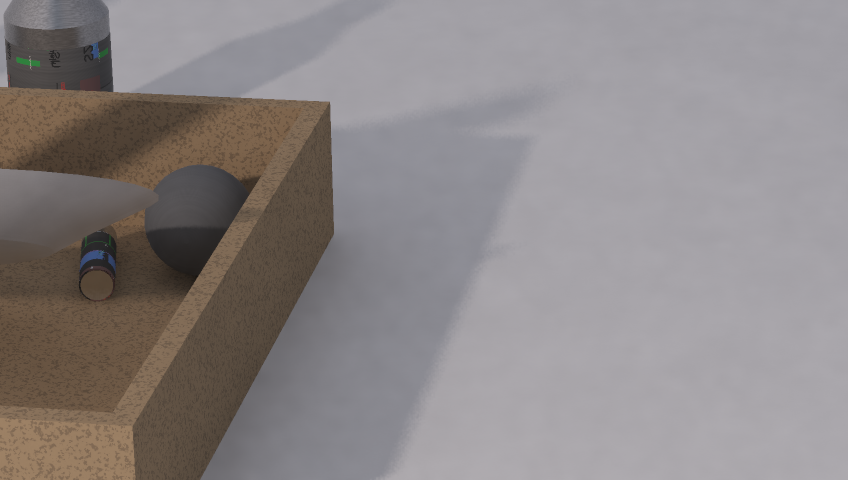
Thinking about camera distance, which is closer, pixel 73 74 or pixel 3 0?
pixel 73 74

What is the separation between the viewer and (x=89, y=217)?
148.5 centimetres

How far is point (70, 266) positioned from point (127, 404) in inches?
13.34

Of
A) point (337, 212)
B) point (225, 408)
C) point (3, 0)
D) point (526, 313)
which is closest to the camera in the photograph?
point (225, 408)

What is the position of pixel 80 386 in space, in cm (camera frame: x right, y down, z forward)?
(-16.4, 7.0, 153.7)

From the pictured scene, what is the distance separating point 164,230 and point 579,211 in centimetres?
24.3

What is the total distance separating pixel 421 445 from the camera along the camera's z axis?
4.849ft

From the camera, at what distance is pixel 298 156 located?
1.62 m

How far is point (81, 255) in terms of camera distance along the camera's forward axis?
1.66 metres

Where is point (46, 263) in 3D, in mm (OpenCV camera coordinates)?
(-197, 12, 1681)

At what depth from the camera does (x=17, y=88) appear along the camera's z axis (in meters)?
1.72

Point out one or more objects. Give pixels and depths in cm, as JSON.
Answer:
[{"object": "ball", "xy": [192, 215], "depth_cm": 162.8}]

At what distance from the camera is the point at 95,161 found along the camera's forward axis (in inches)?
67.56

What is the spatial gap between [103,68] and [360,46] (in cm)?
24.8

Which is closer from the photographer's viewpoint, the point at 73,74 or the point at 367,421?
the point at 367,421

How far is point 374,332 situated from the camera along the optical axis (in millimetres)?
1598

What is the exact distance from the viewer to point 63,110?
170.8 cm

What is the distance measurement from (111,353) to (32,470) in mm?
232
